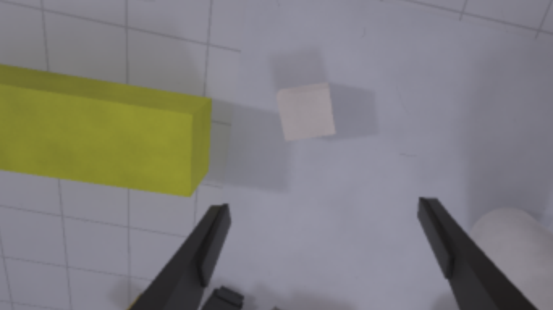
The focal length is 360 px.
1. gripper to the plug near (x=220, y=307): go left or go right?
Left!
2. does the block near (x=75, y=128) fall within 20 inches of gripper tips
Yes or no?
Yes
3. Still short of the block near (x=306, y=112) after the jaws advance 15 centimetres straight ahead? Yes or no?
No
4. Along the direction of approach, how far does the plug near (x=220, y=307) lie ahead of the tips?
0.102 metres in the pointing direction.
